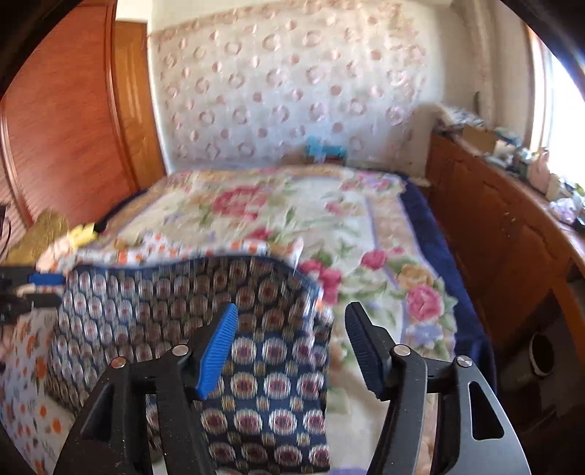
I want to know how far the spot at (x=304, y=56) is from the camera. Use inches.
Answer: 47.7in from the camera.
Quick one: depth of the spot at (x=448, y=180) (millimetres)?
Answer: The depth is 1202mm.
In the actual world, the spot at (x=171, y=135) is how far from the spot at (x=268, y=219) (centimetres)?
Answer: Roughly 168.8cm.
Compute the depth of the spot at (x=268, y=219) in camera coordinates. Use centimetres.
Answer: Looks like 81.3cm.
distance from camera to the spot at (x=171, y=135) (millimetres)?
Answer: Maybe 1709mm.
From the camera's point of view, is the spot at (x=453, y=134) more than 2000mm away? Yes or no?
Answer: no
